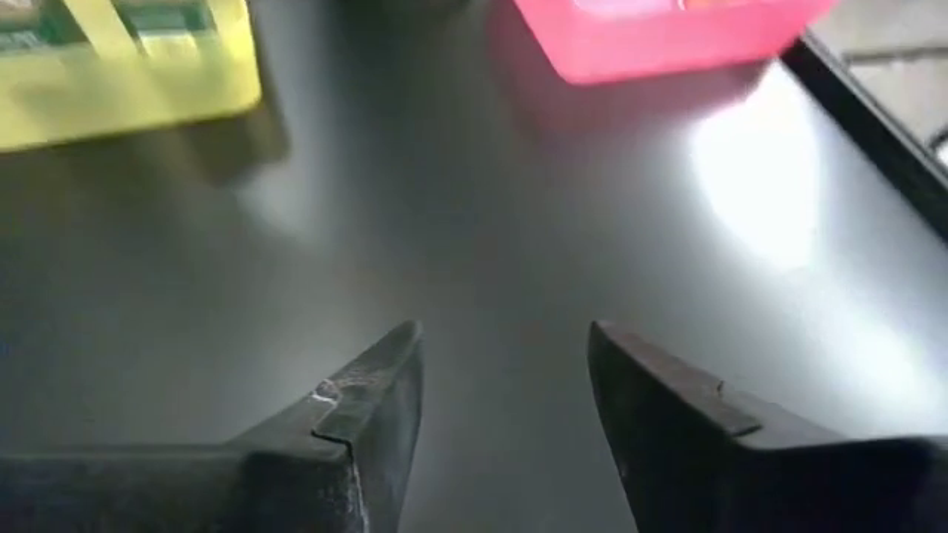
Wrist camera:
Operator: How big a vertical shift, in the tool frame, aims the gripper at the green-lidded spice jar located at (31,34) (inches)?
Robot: up by 3.2
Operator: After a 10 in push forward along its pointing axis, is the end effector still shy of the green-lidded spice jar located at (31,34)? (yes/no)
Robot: No.
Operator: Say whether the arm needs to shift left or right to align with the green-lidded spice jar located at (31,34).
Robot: left
